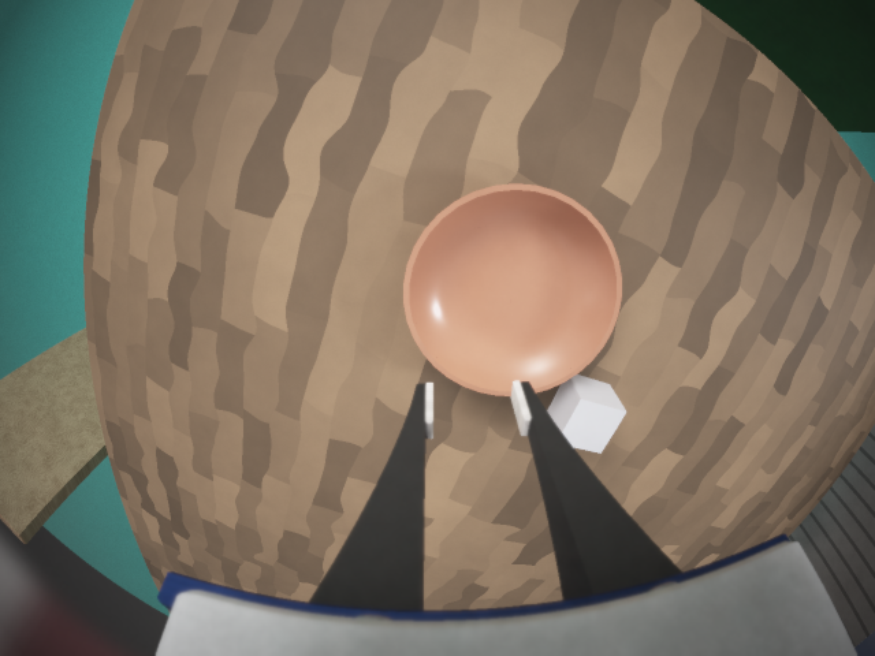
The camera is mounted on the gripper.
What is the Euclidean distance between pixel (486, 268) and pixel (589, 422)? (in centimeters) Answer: 10.6
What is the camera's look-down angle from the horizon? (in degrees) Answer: 68
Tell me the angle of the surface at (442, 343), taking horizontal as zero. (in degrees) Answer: 45
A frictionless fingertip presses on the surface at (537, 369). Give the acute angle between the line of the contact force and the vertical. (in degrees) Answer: 45
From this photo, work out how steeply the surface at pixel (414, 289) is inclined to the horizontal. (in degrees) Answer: 51
